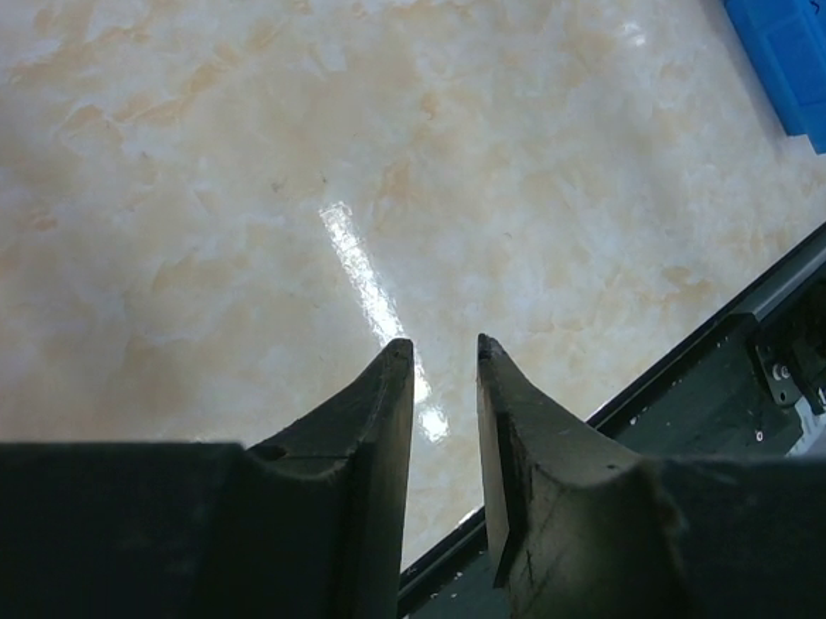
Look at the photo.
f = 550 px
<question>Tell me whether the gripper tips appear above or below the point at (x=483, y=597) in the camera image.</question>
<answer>The gripper tips appear above the point at (x=483, y=597) in the camera image.</answer>
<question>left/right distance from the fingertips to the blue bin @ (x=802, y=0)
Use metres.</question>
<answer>Around 0.248 metres to the right.</answer>
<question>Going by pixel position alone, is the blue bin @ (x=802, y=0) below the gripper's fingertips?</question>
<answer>No.</answer>
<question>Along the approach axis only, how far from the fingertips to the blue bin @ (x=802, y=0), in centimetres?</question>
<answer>31.5 centimetres ahead.</answer>
